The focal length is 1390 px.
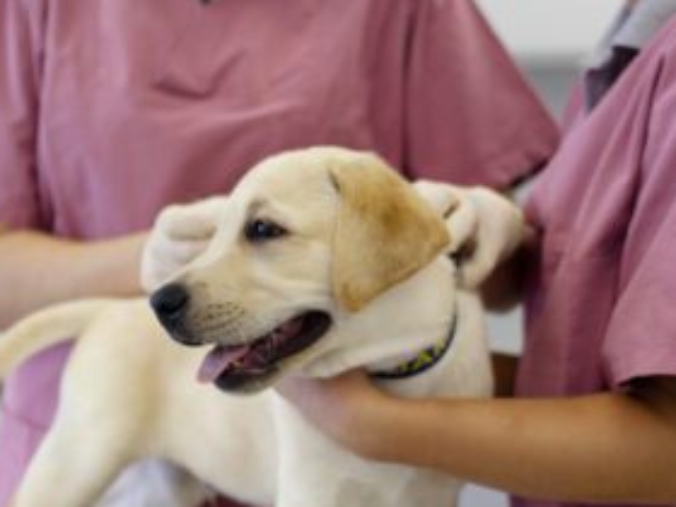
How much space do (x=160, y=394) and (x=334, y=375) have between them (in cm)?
28

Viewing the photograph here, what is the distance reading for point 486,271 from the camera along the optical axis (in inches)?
43.5

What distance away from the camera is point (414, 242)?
0.98 m

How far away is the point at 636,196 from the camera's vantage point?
3.26ft

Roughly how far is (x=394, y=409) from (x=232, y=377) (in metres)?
0.11

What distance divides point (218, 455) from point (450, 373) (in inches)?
9.9

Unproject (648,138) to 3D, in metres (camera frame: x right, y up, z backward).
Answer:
(0.22, 0.08, -0.97)

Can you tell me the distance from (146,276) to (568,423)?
37 cm

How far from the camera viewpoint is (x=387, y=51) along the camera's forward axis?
1400 millimetres

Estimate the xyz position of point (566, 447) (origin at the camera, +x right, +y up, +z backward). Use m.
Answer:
(0.15, -0.13, -0.94)

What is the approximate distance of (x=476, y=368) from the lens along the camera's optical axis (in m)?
1.08

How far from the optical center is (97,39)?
4.55 feet

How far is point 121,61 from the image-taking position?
1.36 m

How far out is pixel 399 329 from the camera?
101 centimetres

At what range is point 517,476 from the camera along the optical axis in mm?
951

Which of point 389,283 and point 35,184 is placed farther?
point 35,184

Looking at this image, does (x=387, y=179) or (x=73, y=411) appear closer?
(x=387, y=179)

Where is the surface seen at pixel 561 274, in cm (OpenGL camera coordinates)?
(17, -2, -105)

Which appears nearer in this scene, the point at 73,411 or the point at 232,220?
the point at 232,220

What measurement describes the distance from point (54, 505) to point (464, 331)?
41cm

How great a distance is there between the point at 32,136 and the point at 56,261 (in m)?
0.15
